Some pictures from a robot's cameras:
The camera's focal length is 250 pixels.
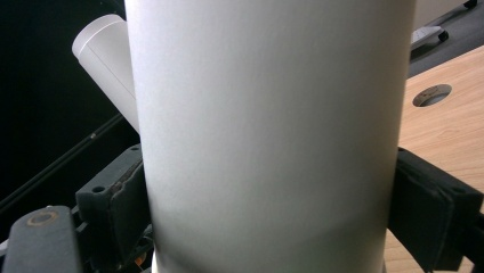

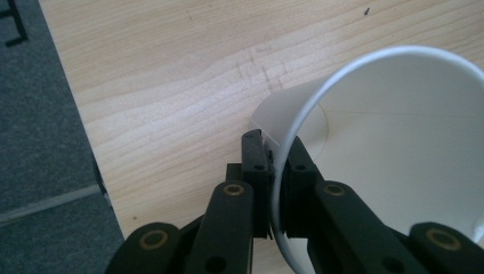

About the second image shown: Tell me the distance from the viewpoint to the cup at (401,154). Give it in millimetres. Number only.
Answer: 153
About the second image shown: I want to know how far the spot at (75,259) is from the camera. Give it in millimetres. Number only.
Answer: 866
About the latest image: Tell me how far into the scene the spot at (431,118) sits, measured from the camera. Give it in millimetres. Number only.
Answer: 125
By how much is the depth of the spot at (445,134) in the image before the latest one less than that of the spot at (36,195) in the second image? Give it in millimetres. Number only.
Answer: 560
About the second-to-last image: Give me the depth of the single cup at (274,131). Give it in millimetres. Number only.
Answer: 53
